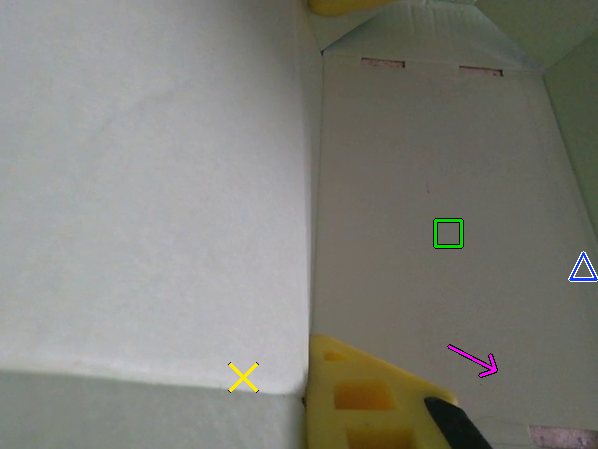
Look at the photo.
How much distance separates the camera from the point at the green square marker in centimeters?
12.6 cm

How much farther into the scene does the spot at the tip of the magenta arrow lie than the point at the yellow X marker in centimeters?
4.2 cm

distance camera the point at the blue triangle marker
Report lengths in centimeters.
12.4 cm

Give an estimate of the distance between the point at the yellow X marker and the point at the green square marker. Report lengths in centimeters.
9.0 cm

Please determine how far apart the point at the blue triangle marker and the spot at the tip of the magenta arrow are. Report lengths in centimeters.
5.2 cm

